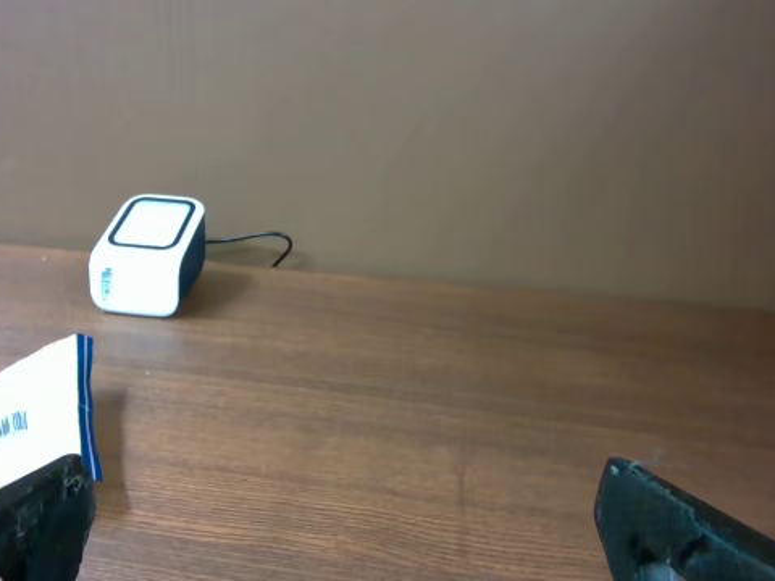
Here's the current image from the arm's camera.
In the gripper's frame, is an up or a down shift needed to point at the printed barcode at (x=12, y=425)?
Down.
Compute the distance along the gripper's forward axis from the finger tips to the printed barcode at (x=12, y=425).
168 mm.
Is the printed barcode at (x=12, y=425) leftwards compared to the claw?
Yes.
